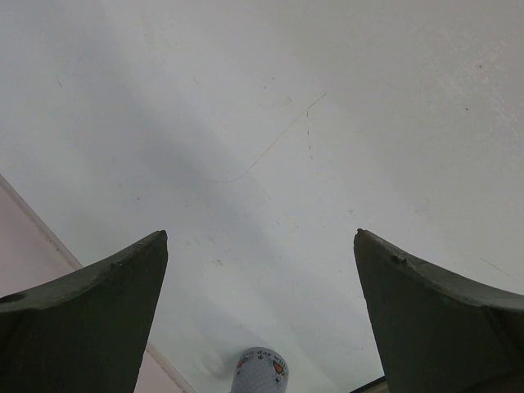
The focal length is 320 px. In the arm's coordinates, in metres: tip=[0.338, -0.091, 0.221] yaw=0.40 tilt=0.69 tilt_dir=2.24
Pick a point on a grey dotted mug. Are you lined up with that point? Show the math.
Grey dotted mug: pixel (263, 372)
Spot straight below the gripper: (305, 173)
Gap right in the picture ≈ -0.043 m
Gap up in the picture ≈ -0.237 m
Picture right, in the arm's axes = (cos(yaw), sin(yaw)) = (cos(0.40), sin(0.40)) = (0.921, 0.389)
Picture up, in the arm's axes = (-sin(yaw), cos(yaw)) = (-0.389, 0.921)
Move = gap right × picture right + gap up × picture up = -0.043 × (0.921, 0.389) + (-0.237) × (-0.389, 0.921) = (0.053, -0.235) m
Target = tip + move = (0.338, -0.091) + (0.053, -0.235) = (0.391, -0.326) m
Length of the move = √(0.053² + (-0.235)²) = 0.241 m
Lined up (within 0.02 m)? 0.241 ≥ 0.02, so no
